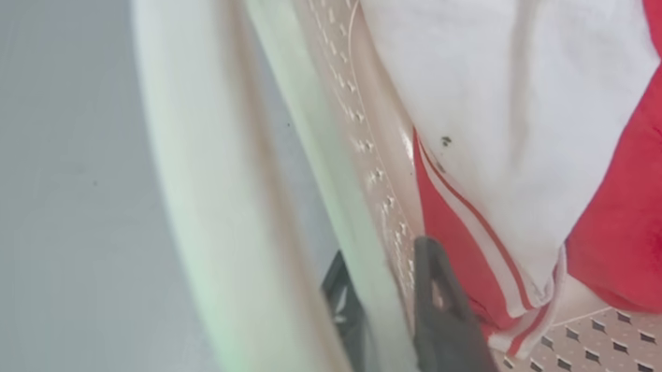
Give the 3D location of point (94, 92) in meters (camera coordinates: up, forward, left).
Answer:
(0.084, 0.452, 0.210)

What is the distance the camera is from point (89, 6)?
0.46 meters

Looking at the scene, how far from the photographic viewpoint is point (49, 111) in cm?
45.6

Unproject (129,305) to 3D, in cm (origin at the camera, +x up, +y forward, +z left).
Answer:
(-11.2, 44.7, 18.6)

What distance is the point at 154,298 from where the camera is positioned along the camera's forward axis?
445 mm

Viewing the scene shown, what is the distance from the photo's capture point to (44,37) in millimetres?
459

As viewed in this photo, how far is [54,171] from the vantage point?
0.45m

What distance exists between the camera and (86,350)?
1.487ft

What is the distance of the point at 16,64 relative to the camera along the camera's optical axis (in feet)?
1.51

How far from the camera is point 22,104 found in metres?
0.46

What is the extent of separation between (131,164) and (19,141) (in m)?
0.11

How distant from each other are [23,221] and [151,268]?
0.12 m

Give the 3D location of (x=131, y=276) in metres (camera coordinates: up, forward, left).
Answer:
(-0.084, 0.445, 0.182)

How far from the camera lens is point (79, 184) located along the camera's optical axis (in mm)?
447
